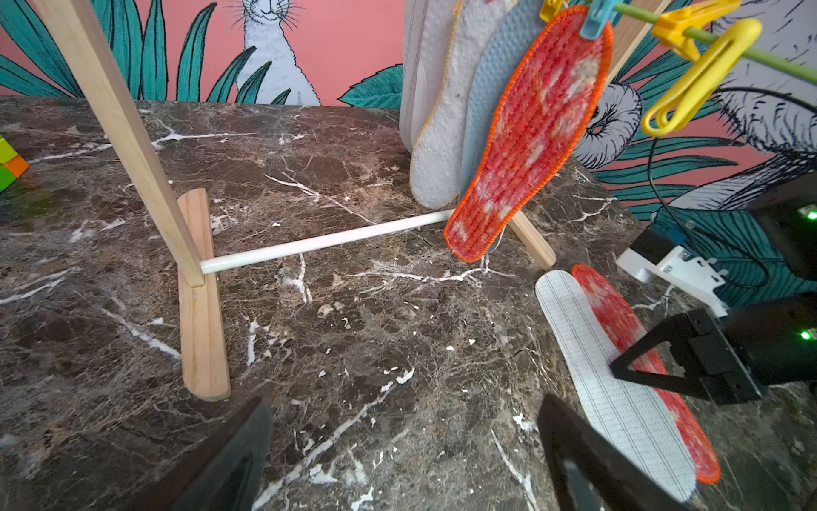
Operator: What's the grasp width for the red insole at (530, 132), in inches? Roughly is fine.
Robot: 3in.
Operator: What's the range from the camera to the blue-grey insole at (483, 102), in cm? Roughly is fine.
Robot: 28cm.
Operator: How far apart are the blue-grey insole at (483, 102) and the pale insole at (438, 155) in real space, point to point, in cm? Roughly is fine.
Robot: 8cm.
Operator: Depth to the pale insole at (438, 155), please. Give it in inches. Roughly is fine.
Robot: 14in.
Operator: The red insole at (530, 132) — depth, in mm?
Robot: 248mm.
